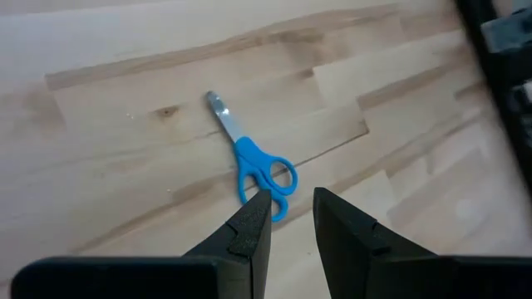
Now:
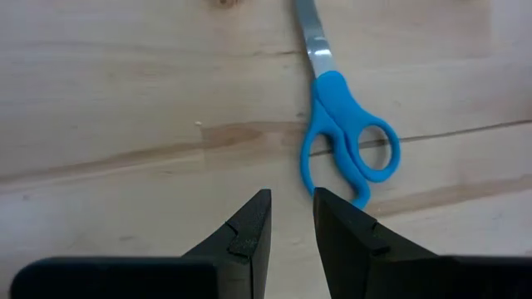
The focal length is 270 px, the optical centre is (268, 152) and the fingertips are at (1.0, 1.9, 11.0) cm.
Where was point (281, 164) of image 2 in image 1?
[227, 201]
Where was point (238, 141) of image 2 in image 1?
[197, 194]
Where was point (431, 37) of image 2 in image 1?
[291, 104]
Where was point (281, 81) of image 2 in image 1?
[214, 150]
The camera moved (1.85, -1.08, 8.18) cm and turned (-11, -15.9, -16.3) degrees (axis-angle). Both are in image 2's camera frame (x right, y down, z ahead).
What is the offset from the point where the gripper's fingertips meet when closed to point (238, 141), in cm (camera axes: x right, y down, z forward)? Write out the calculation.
In image 1: (197, 194)
Lens distortion: small
With the camera's turn undone = (197, 194) rotated by (11, 15.9, 16.3) degrees = (272, 131)
Shift in x = 272 - 238 = 34 px
Pixels from centre = 272 - 268 = 4 px
Depth = (focal length * move right - pixels from centre * move ahead) / shift = (270 * 1.85 - 4 * 8.18) / 34 = (499.5 - 32.72) / 34 = 466.78 / 34 = 13.7 cm
Right of the camera = (x - centre x) * depth / focal length = (238 - 268) * 13.7 / 270 = -1.5 cm
Down from the camera = (y - centre y) * depth / focal length = (141 - 152) * 13.7 / 270 = -0.6 cm
From the fingertips = (right, down, depth) - fingertips = (-1.5, -0.6, 13.7) - (1.0, 1.9, 11.0) = (-2.5, -2.5, 2.7) cm
Between the fingers? no
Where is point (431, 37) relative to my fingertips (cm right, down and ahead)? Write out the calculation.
In image 1: (291, 104)
Lens distortion: small
With the camera's turn undone = (291, 104) rotated by (11, 15.9, 16.3) degrees = (396, 64)
Shift in x = 396 - 431 = -35 px
Pixels from centre = 396 - 268 = 128 px
Depth = (focal length * move right - pixels from centre * move ahead) / shift = (270 * 1.85 - 128 * 8.18) / (-35) = (499.5 - 1047.04) / (-35) = -547.54 / (-35) = 15.6 cm
Right of the camera ~ 9.5 cm
Down from the camera ~ -6.8 cm
From the fingertips = (right, down, depth) - fingertips = (9.5, -6.8, 15.6) - (1.0, 1.9, 11.0) = (8.5, -8.7, 4.6) cm
Between the fingers? no
